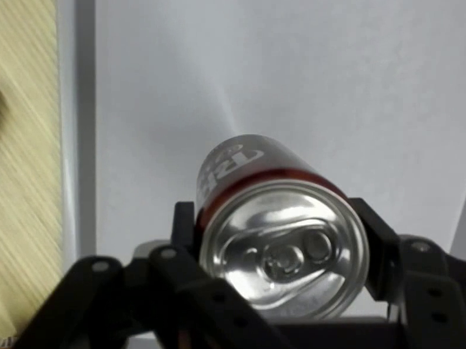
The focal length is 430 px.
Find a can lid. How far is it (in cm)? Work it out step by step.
Location: (284, 240)
Edge pixels: (228, 200), (355, 296)
Apparent size = √((355 − 228)² + (296 − 200)²) = 159 px
True size ≈ 5.2 cm
Distance = focal length × true size / apparent size = 430 × 5.2 / 159 = 14.1 cm
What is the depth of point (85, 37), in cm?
26.6
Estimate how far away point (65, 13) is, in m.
0.254
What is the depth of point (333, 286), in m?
0.141
